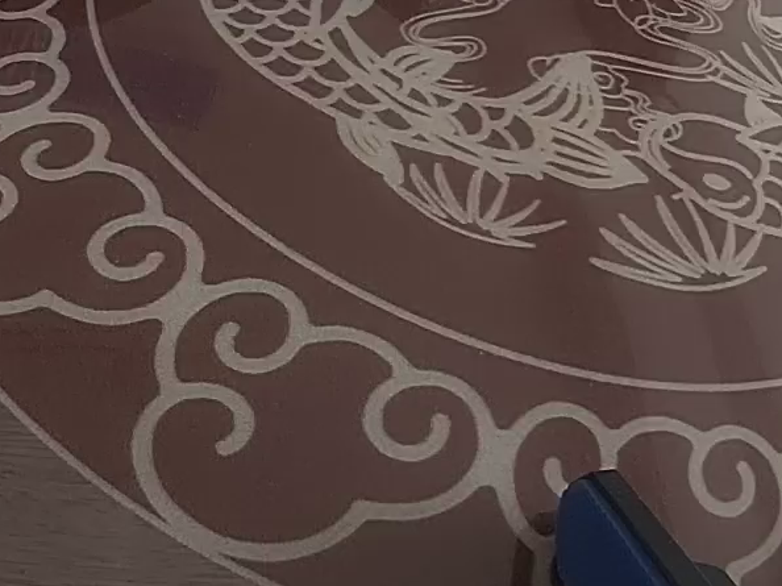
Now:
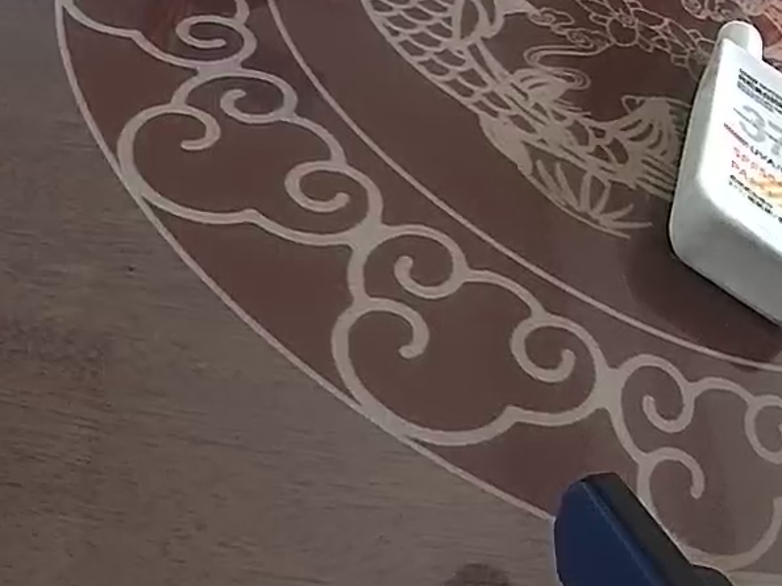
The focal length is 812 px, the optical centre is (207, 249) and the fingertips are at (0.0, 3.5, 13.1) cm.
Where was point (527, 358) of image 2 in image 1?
[384, 434]
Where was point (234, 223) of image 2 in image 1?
[25, 310]
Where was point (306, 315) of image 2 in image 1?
[102, 416]
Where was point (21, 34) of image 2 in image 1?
out of view
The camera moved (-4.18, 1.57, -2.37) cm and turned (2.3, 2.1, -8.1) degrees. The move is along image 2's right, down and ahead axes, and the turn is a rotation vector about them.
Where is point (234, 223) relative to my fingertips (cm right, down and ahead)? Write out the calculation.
Same point in image 1: (25, 310)
Lens distortion: small
With the camera's turn undone = (25, 310) rotated by (-2.3, -2.1, 8.1) degrees = (-16, 315)
Shift in x = -16 - 234 = -250 px
Pixels from centre = -16 - 207 = -223 px
Depth = (focal length * move right - pixels from centre * move ahead) / shift = (812 * (-4.18) - (-223) * (-2.37)) / (-250) = (-3394.16 - 528.51) / (-250) = -3922.67 / (-250) = 15.7 cm
Right of the camera = (x - centre x) * depth / focal length = (234 - 207) * 15.7 / 812 = 0.5 cm
Down from the camera = (y - centre y) * depth / focal length = (223 - 249) * 15.7 / 812 = -0.5 cm
Offset = (right, down, depth) - fingertips = (0.5, -0.5, 15.7) - (0.0, 3.5, 13.1) = (0.5, -4.0, 2.6) cm
Is that point where the fingertips would close? no
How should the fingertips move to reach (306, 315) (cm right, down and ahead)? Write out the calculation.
Same point in image 1: (102, 416)
Lens distortion: small
With the camera's turn undone = (102, 416) rotated by (-2.3, -2.1, 8.1) degrees = (45, 432)
Shift in x = 45 - 306 = -261 px
Pixels from centre = 45 - 207 = -162 px
Depth = (focal length * move right - pixels from centre * move ahead) / shift = (812 * (-4.18) - (-162) * (-2.37)) / (-261) = (-3394.16 - 383.94) / (-261) = -3778.1 / (-261) = 14.5 cm
Right of the camera = (x - centre x) * depth / focal length = (306 - 207) * 14.5 / 812 = 1.8 cm
Down from the camera = (y - centre y) * depth / focal length = (315 - 249) * 14.5 / 812 = 1.2 cm
Offset = (right, down, depth) - fingertips = (1.8, 1.2, 14.5) - (0.0, 3.5, 13.1) = (1.8, -2.3, 1.4) cm
Is that point where the fingertips would close? no
